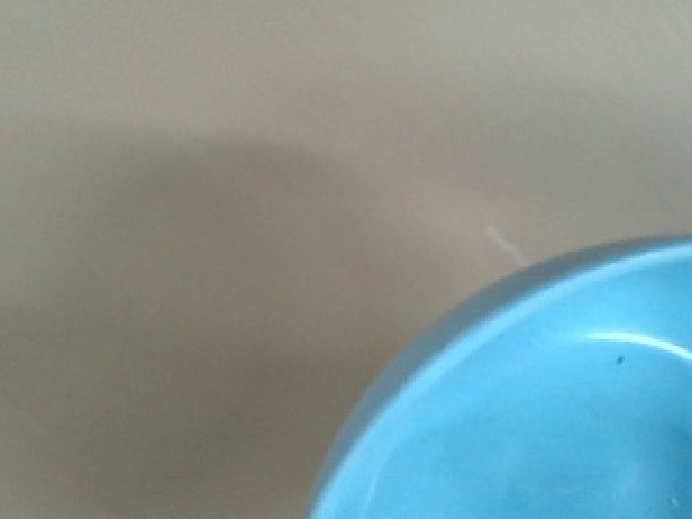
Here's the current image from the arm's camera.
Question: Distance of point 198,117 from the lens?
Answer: about 9.7 inches

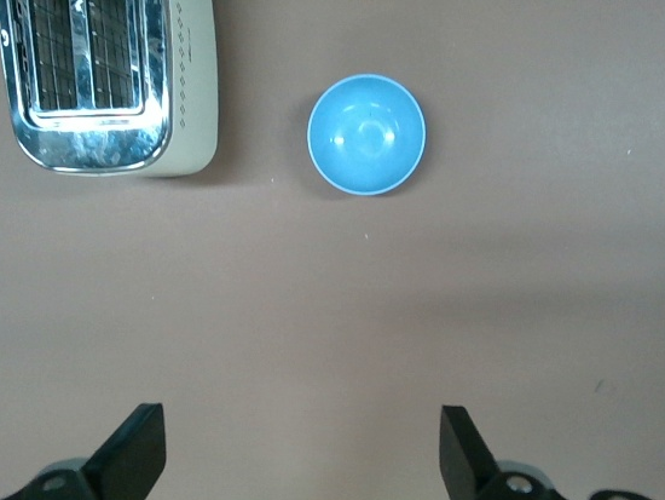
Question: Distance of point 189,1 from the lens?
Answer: about 18.3 inches

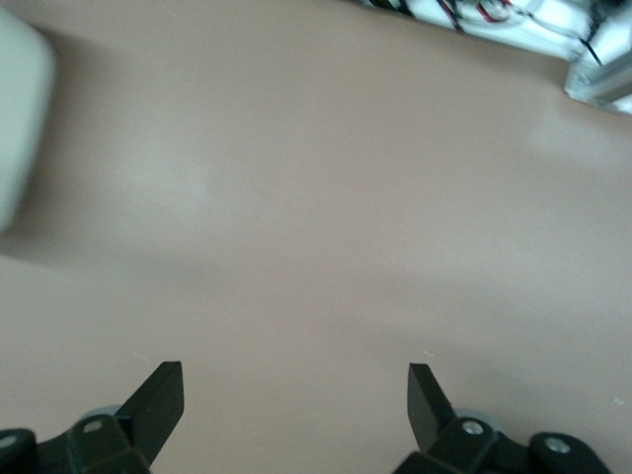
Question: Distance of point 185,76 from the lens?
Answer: about 17.1 inches

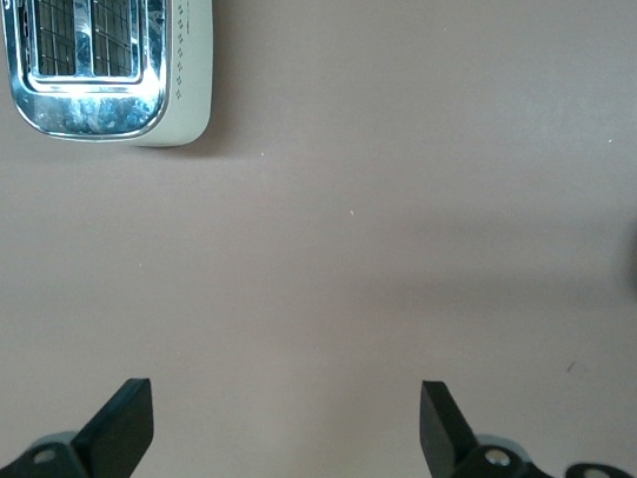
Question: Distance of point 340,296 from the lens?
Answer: about 24.2 inches

